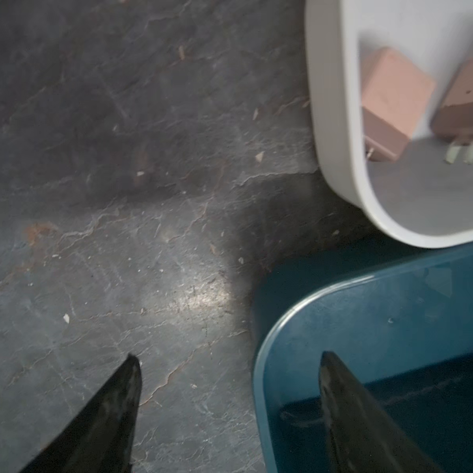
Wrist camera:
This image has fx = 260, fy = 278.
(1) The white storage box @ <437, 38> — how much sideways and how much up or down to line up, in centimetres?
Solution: right by 13.2, up by 11.4
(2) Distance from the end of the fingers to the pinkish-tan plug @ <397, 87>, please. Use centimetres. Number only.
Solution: 16.4
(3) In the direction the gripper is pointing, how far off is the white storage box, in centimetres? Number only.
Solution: 13.5
